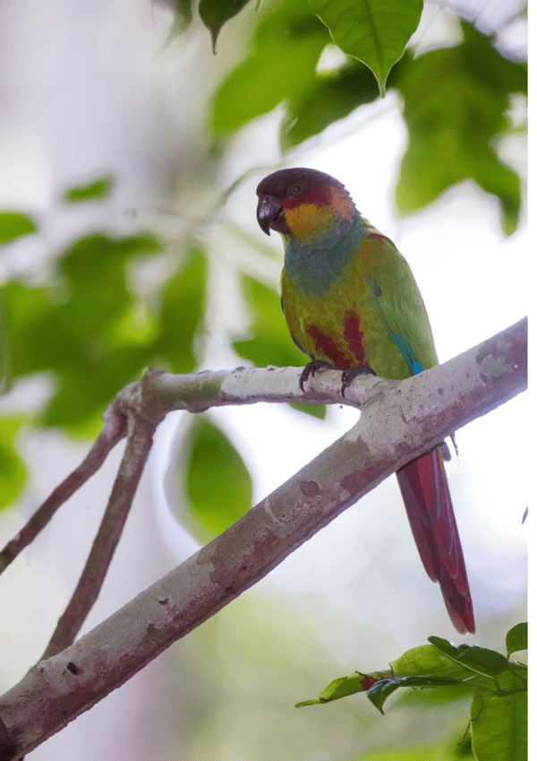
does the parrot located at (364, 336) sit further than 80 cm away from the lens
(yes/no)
No

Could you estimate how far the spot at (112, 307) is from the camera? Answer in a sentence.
The spot at (112, 307) sits about 47.6 cm away.

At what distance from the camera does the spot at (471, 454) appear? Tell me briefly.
Maybe 43.0 cm.

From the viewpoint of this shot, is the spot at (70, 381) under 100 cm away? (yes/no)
Yes

